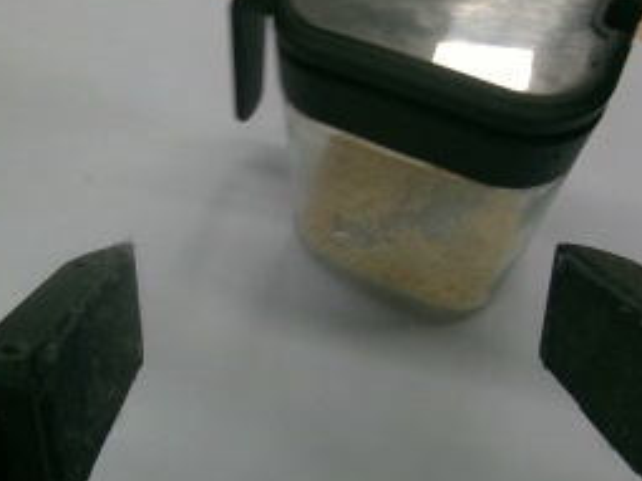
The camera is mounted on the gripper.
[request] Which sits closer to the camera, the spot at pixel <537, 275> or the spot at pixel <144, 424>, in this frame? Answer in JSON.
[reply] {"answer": "spot at pixel <144, 424>"}
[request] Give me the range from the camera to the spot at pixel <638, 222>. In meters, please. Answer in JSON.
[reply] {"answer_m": 0.191}
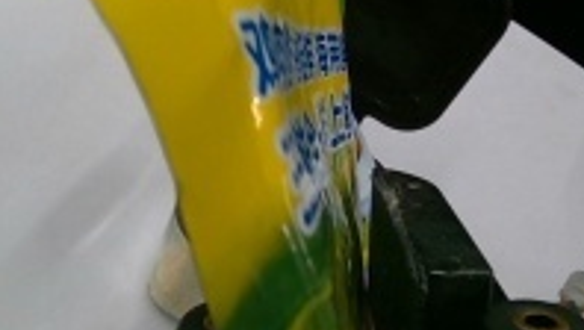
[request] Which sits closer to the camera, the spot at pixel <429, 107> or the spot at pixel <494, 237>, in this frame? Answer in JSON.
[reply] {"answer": "spot at pixel <429, 107>"}
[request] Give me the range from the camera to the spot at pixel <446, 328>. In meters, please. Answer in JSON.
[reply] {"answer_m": 0.077}
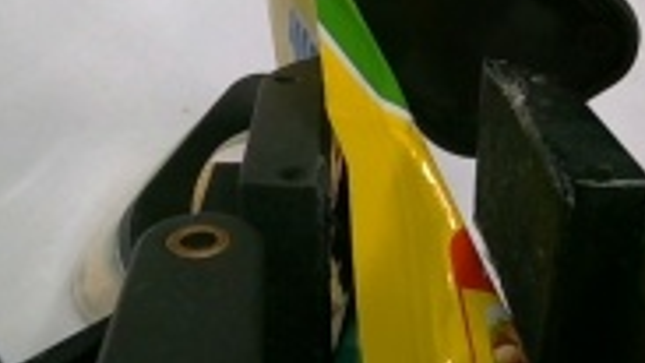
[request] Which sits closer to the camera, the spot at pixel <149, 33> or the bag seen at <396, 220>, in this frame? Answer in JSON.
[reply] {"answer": "bag seen at <396, 220>"}
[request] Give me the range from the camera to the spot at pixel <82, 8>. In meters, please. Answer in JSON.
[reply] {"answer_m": 0.291}
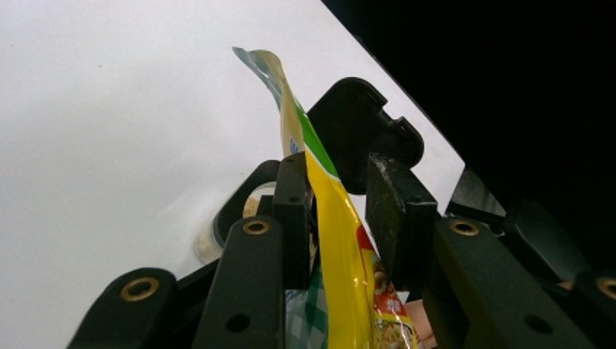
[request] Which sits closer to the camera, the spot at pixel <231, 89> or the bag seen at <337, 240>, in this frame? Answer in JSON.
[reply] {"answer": "bag seen at <337, 240>"}
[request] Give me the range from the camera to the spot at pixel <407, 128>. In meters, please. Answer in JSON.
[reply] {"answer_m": 0.193}
